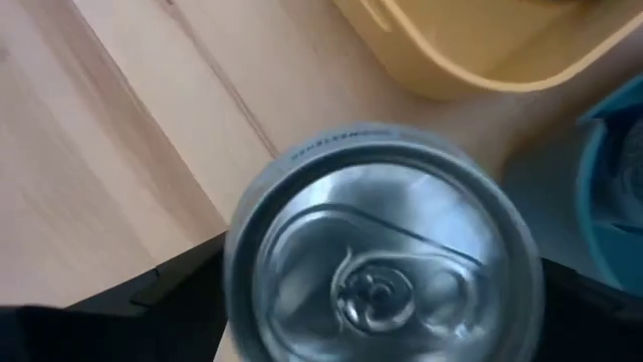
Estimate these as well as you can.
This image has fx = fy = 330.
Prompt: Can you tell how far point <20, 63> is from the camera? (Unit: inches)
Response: Roughly 7.1 inches from the viewpoint.

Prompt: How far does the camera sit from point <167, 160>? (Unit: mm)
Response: Roughly 179 millimeters.

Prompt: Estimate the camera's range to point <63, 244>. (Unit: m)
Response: The camera is 0.183 meters from point <63, 244>.

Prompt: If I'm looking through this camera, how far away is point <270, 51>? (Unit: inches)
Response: Point <270, 51> sits about 6.9 inches away.

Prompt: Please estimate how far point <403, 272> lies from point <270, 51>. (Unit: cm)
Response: Roughly 14.7 centimeters in a straight line.

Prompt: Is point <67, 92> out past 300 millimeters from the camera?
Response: nope

